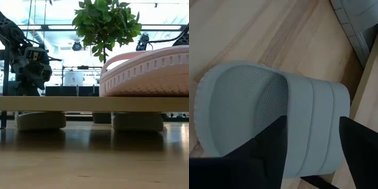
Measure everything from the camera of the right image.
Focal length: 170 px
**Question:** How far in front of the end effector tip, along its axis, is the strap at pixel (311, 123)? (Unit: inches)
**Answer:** 1.3 in

